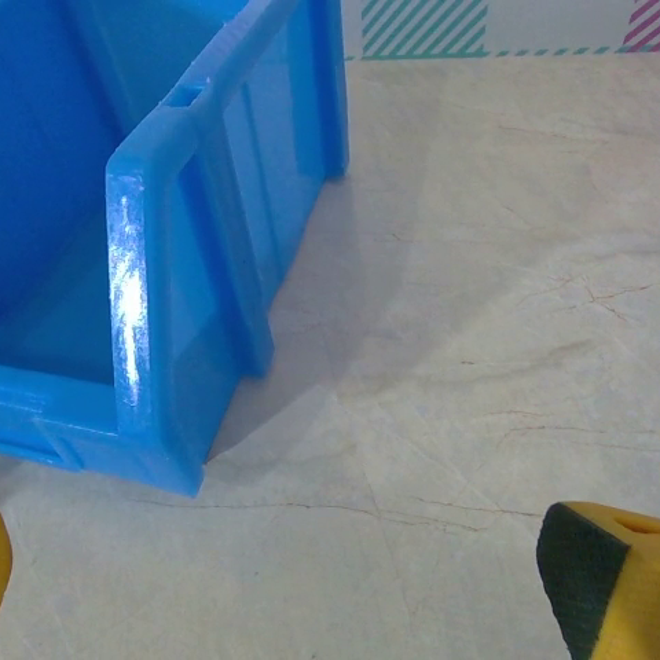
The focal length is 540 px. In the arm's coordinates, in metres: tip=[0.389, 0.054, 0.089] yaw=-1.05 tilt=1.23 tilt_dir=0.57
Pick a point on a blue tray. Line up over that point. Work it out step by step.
Blue tray: pixel (79, 182)
Going straight down, the gripper lands at: (317, 651)
Offset right in the picture ~ -0.115 m
Offset up in the picture ~ 0.228 m
Picture right, in the arm's axes = (cos(yaw), sin(yaw)) = (cos(-1.05), sin(-1.05)) = (0.498, -0.867)
Picture up, in the arm's axes = (-sin(yaw), cos(yaw)) = (0.867, 0.498)
Move = offset right * picture right + offset up * picture up = -0.115 * (0.498, -0.867) + 0.228 * (0.867, 0.498) = (0.140, 0.213) m
New position = tip + move = (0.389, 0.054) + (0.140, 0.213) = (0.529, 0.267) m
Distance to move = sqrt(0.140**2 + 0.213**2) = 0.255 m
Already lined up (within 0.02 m)? 0.255 >= 0.02, so no
